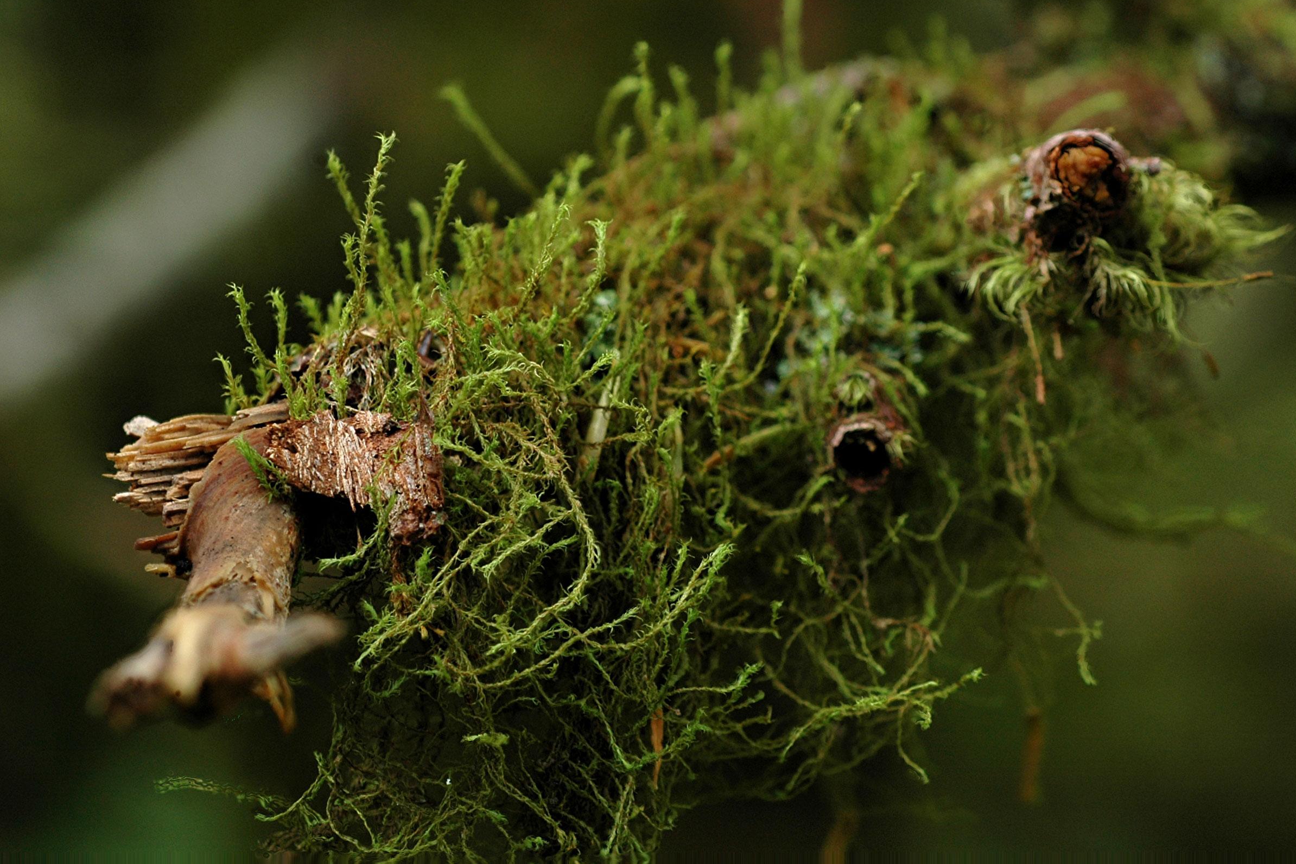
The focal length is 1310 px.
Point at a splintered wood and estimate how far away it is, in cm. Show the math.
Position in the image: (300, 460)
Endpoints: (113, 475), (442, 467)
Apparent span = √((442 − 113)² + (475 − 467)²) = 329 px
Actual span ≈ 2.8 cm
Distance = focal length × actual span / apparent span = 1310 × 2.8 / 329 = 11.1 cm
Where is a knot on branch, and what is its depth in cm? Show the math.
Position in the image: (1078, 188)
Endpoints: (1034, 240), (1118, 142)
Apparent span = √((1118 − 1034)² + (240 − 142)²) = 129 px
Actual span ≈ 1.2 cm
Distance = focal length × actual span / apparent span = 1310 × 1.2 / 129 = 12.2 cm
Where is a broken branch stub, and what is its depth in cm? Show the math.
Position in the image: (223, 605)
Endpoints: (184, 717), (266, 427)
Apparent span = √((266 − 184)² + (717 − 427)²) = 301 px
Actual span ≈ 2.2 cm
Distance = focal length × actual span / apparent span = 1310 × 2.2 / 301 = 9.6 cm
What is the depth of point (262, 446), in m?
0.109
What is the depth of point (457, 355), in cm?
11.9
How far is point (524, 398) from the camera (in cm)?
12.1
